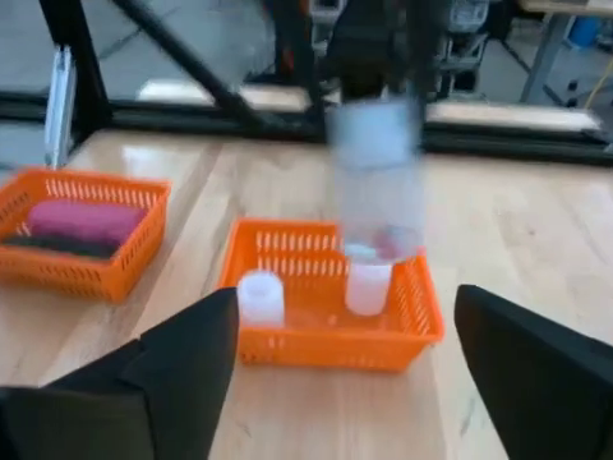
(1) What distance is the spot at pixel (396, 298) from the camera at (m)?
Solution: 0.337 m
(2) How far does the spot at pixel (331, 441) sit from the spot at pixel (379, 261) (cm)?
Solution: 16.8 cm
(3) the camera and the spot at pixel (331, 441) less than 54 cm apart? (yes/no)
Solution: yes
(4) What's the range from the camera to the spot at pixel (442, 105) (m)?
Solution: 0.647 m
